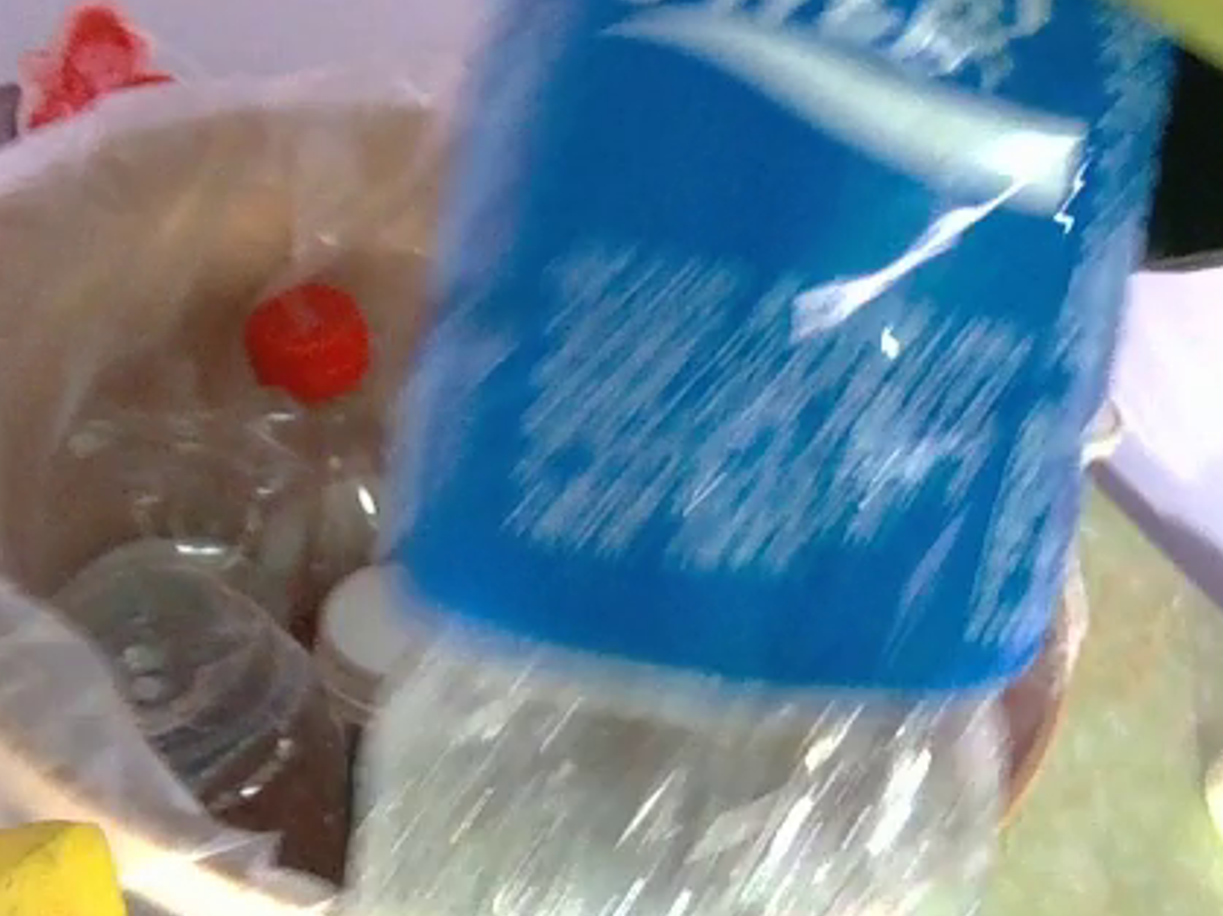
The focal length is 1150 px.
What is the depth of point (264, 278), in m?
0.285
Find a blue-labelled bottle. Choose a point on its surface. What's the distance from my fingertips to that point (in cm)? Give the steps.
Where the fingertips would meet: at (684, 812), depth ≈ 9.5 cm
Blue-labelled bottle: at (809, 150), depth ≈ 8.5 cm
Forward = object depth - fingertip depth = 8.5 - 9.5 = -1.0 cm
Right of the fingertips ≈ 0.9 cm
Down from the fingertips ≈ -5.2 cm
Total distance = √(forward² + right² + down²) = √((-1.0)² + 0.9² + (-5.2)²) = 5.4 cm
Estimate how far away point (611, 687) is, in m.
0.094
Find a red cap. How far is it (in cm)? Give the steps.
Pixel: (305, 336)
Opposite edges: (286, 289), (331, 401)
Size in pixels = √((331 - 286)² + (401 - 289)²) = 121 px
Physical size ≈ 3.1 cm
Depth = focal length · physical size / size in pixels = 1150 · 3.1 / 121 = 29.5 cm
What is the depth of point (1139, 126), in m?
0.092
